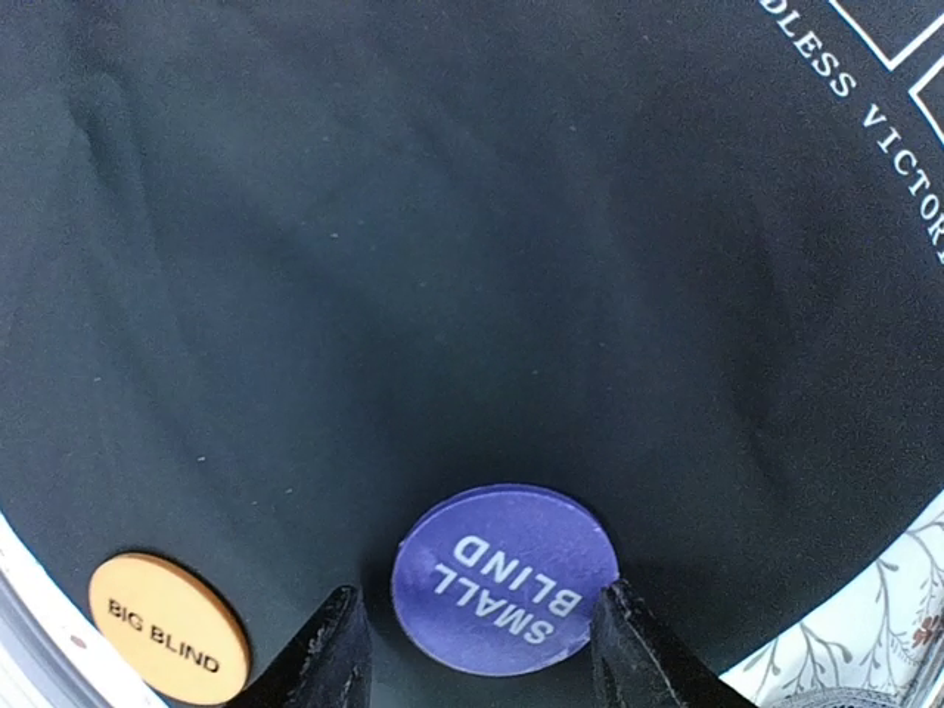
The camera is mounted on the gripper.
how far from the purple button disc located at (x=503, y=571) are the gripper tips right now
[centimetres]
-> 1.1 centimetres
